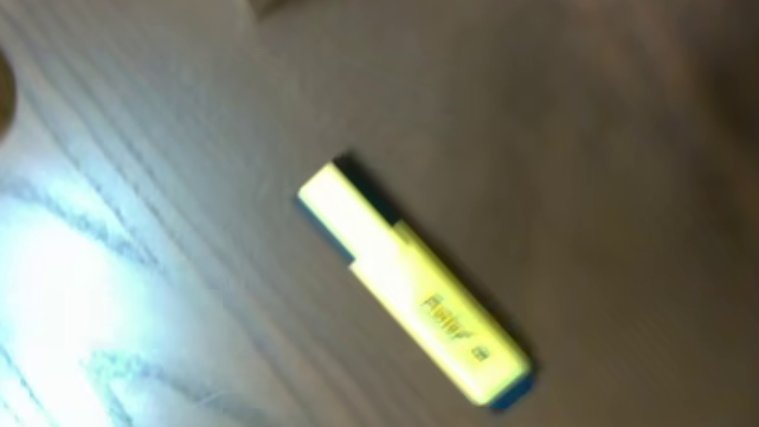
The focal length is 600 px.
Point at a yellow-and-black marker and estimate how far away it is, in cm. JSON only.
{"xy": [405, 275], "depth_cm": 22.1}
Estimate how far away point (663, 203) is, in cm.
22.9
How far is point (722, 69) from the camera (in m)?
0.222
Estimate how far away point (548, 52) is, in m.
0.222
